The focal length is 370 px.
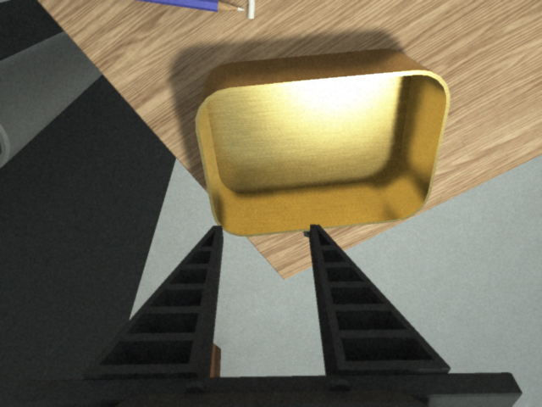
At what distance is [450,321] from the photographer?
85.71 inches

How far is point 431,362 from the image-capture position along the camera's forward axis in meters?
0.094

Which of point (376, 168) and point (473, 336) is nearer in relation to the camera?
point (376, 168)

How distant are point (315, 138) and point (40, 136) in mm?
643

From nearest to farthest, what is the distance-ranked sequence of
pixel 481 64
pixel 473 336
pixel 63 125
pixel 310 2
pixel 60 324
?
pixel 310 2 → pixel 481 64 → pixel 60 324 → pixel 63 125 → pixel 473 336

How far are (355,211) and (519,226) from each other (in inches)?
69.43

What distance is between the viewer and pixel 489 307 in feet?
6.978

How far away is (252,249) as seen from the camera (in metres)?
1.737

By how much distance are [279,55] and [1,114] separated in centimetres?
29.7

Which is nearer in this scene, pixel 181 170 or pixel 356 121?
pixel 356 121

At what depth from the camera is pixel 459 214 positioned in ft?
5.618

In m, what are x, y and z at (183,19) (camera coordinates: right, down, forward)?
(-0.084, -0.176, 0.351)

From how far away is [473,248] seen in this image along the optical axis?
184.6cm

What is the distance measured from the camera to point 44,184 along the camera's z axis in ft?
2.363

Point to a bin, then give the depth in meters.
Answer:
(320, 140), 0.431 meters

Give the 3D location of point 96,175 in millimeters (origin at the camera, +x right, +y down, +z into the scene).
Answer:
(-416, -68, 877)

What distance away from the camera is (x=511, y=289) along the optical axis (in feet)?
6.725

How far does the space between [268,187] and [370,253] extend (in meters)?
1.457
